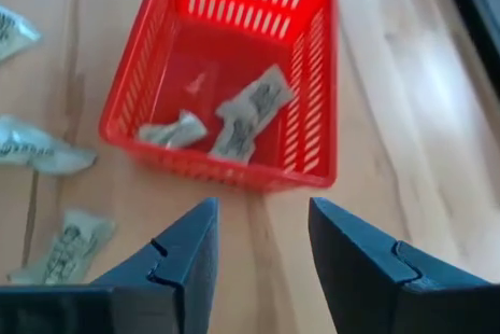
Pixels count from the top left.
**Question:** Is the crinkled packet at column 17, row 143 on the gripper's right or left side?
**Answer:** left

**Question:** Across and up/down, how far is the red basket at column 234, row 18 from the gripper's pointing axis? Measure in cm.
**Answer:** 1.4 cm to the left, 6.0 cm up

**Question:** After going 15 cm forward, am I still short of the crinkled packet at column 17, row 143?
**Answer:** no

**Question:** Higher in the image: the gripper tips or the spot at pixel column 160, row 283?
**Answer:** the gripper tips

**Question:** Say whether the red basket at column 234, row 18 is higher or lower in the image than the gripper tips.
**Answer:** higher

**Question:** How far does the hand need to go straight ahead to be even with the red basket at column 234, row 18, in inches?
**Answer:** 7.2 in

